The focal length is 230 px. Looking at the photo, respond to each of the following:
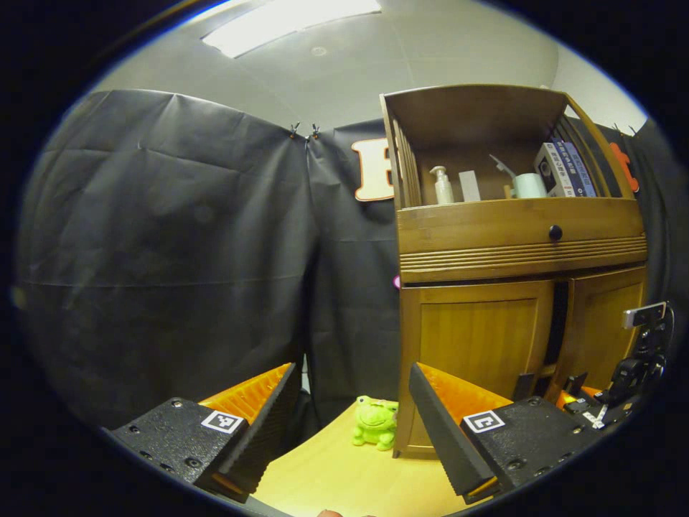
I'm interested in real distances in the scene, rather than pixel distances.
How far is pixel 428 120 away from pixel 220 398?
825mm

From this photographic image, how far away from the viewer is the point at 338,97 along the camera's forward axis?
1.563 m

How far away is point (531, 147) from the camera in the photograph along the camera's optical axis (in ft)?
1.677

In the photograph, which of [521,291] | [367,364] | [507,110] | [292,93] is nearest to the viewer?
[521,291]

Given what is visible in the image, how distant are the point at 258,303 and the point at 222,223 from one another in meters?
0.266

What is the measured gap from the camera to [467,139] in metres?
0.620

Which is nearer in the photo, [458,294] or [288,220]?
[458,294]

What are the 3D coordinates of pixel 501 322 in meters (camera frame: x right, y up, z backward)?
(0.260, -0.121, -0.306)

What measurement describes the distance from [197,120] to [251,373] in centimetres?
84.3

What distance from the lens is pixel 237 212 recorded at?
1.975 feet

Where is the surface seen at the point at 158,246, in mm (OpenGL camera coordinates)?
(-418, 31, -393)

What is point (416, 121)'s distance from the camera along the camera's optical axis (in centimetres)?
58.9

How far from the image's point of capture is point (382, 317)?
0.764m

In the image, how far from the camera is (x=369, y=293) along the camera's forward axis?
789 millimetres

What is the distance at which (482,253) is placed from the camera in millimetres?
320

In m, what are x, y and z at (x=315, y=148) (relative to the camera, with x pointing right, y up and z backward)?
(-0.139, 0.577, -0.946)

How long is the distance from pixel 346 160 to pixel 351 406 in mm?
1169

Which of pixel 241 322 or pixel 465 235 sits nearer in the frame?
pixel 465 235

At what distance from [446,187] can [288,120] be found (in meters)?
1.876

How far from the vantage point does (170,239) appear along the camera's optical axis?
0.421 m

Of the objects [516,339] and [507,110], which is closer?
[516,339]

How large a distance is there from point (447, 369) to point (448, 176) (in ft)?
2.202

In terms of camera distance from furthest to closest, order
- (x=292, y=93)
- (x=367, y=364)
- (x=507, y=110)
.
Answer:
(x=292, y=93) → (x=367, y=364) → (x=507, y=110)
